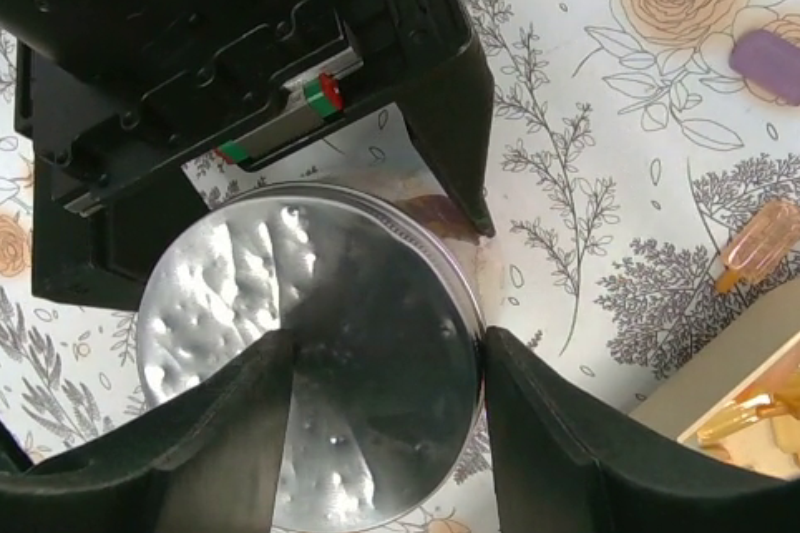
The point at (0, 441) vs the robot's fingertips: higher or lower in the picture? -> lower
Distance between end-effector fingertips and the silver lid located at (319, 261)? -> about 2.5 cm
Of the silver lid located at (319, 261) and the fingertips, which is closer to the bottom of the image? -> the fingertips
